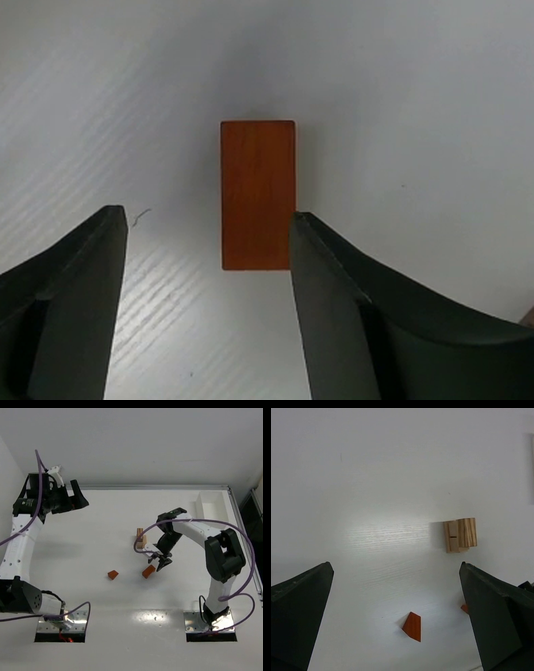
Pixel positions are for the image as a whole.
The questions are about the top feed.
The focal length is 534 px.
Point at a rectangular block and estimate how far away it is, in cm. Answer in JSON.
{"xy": [257, 192], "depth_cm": 21.2}
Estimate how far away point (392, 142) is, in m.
0.236
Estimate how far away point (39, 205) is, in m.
0.241
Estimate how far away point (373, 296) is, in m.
0.088
